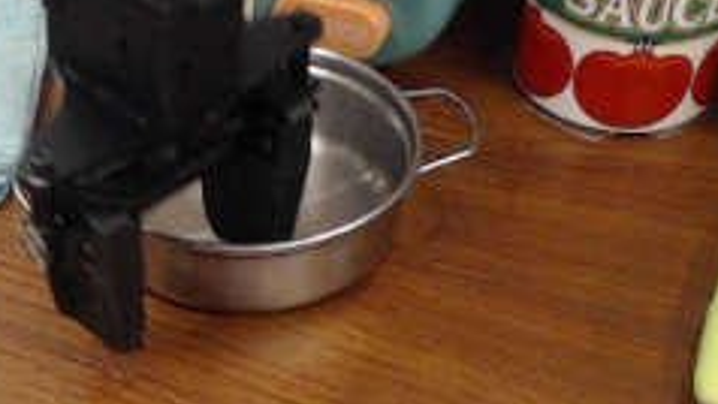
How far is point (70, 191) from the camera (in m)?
0.455
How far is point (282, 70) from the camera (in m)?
0.491
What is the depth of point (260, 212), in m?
0.514
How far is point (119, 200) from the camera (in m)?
0.464
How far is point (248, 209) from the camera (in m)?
0.517
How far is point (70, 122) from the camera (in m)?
0.456
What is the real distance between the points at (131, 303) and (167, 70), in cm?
6.6
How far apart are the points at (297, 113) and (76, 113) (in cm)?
6.4
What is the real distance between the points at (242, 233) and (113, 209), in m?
0.077
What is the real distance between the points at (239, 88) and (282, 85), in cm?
2.7
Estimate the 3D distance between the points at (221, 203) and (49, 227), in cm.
8.3
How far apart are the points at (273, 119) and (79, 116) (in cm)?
5.8
